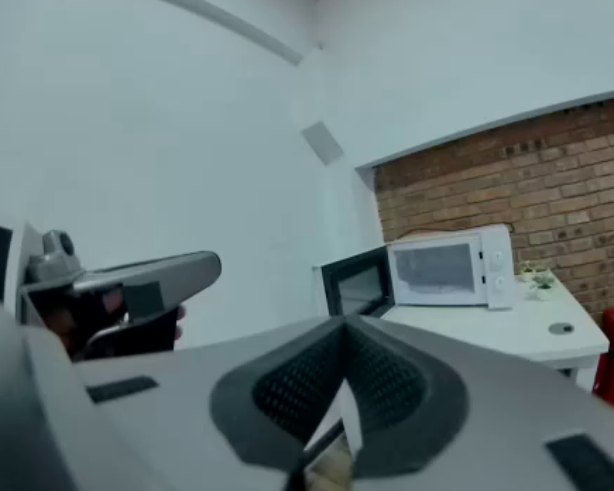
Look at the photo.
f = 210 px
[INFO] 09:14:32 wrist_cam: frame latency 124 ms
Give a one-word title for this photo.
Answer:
Microwave
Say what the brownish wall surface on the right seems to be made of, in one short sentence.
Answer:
It seems to be made of bricks.
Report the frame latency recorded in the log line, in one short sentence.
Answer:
The frame latency is 124 ms.
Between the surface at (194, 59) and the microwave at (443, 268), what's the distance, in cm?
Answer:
140.9 centimetres
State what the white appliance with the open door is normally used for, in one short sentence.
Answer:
It is normally used for heating food.
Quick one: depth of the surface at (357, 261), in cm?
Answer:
63.2 centimetres
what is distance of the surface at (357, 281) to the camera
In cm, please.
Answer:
64.2 centimetres
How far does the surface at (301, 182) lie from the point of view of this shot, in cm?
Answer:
99.3 centimetres
